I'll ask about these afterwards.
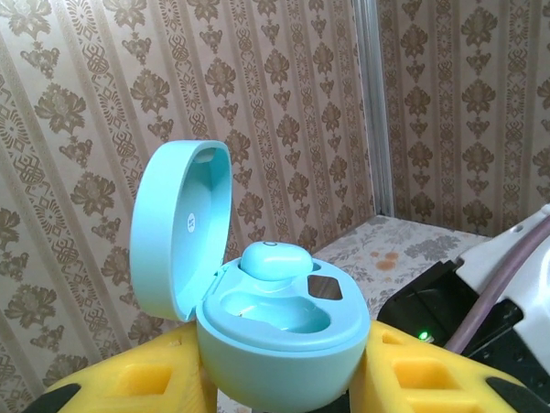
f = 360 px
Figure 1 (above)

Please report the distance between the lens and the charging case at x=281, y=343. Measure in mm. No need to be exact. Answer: The camera is 65 mm from the charging case at x=281, y=343.
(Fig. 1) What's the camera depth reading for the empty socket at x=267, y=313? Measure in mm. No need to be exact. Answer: About 85 mm from the camera.
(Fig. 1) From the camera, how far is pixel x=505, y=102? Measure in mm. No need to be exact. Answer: That's 717 mm.
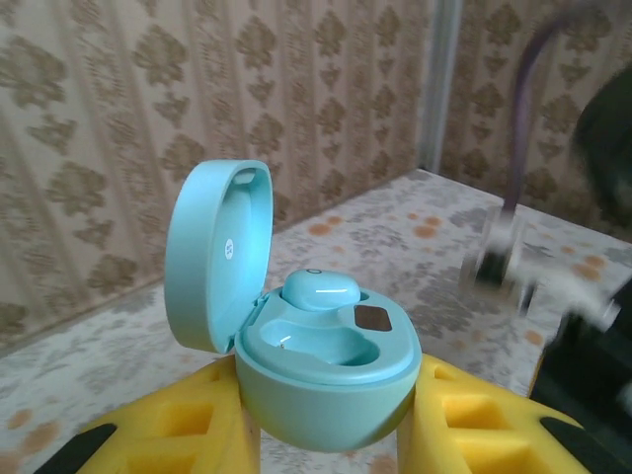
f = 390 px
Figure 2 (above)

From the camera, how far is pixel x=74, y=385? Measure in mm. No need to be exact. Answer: 423 mm from the camera.
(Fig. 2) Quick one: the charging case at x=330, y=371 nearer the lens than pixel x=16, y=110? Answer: Yep
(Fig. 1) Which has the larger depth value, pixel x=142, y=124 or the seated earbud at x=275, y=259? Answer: Pixel x=142, y=124 is the more distant one.
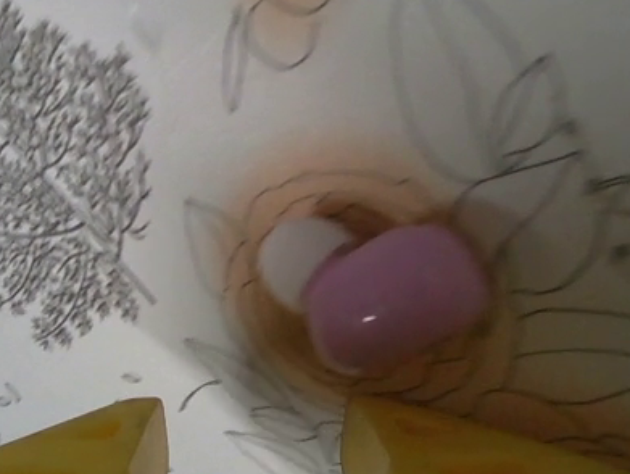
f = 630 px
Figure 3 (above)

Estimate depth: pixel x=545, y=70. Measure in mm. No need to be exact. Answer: I'd estimate 68 mm.
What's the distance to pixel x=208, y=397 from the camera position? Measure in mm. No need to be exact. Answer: The camera is 107 mm from pixel x=208, y=397.
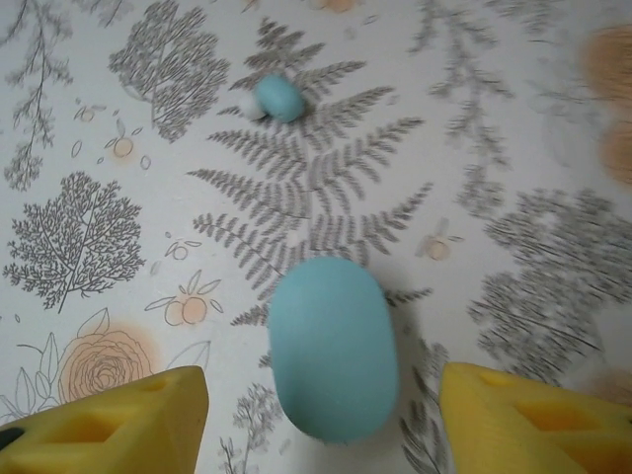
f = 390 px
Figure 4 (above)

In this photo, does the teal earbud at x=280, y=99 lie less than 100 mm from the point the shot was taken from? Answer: Nope
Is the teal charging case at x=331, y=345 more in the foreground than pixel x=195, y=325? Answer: Yep
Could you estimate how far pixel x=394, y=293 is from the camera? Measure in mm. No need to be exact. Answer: The depth is 150 mm.
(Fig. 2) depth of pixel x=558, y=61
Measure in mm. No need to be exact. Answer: Looks like 652 mm.
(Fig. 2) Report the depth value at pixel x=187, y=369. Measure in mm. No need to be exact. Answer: About 437 mm from the camera.
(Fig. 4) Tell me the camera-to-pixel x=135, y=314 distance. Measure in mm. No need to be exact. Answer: 156 mm or so.
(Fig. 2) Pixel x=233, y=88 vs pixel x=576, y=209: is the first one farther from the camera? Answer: Nope
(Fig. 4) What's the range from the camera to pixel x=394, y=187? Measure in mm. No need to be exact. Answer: Pixel x=394, y=187 sits about 159 mm away.
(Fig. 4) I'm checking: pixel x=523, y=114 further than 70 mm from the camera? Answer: Yep
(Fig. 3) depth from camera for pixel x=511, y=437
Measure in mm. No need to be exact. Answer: 80 mm.
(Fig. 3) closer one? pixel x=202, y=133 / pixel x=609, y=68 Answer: It's pixel x=609, y=68.
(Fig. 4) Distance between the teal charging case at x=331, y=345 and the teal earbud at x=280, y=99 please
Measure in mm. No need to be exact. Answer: Approximately 100 mm.
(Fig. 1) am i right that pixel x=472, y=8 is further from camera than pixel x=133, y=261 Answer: Yep
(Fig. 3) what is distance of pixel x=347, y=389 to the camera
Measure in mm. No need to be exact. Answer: 94 mm.
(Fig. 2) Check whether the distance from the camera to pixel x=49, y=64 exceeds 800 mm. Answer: Nope
